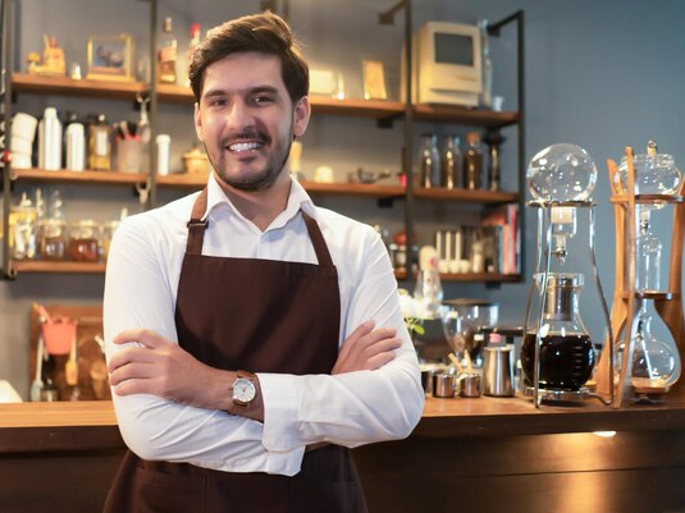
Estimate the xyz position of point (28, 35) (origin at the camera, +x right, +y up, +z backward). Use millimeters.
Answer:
(-1620, 1144, -4675)

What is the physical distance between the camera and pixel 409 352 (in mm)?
1721

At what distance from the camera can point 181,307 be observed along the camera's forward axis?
160cm

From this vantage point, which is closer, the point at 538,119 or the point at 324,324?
the point at 324,324

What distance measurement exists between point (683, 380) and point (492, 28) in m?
3.63

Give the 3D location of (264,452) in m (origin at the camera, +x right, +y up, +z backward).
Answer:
(-0.13, -0.33, -1.53)

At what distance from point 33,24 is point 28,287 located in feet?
4.45

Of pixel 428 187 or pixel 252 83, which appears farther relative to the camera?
pixel 428 187

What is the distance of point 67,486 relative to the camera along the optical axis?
6.05ft

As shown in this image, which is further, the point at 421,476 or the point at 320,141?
the point at 320,141

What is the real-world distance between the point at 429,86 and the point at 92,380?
2.36 meters

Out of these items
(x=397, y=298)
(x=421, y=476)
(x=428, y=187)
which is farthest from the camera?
(x=428, y=187)

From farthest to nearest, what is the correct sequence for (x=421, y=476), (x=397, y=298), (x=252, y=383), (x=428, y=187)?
(x=428, y=187) → (x=421, y=476) → (x=397, y=298) → (x=252, y=383)

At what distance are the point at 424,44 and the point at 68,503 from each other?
12.4 feet

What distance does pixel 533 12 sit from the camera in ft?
18.8

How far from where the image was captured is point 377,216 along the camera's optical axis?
208 inches

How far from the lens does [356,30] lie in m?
5.30

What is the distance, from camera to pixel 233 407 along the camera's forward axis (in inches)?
58.7

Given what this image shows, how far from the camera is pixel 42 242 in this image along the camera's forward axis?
443cm

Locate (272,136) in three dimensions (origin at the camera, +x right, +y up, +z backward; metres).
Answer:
(-0.13, 0.22, -1.66)

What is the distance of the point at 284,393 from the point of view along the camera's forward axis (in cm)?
150

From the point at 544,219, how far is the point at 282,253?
88cm

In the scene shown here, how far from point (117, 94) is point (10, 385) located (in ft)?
5.10
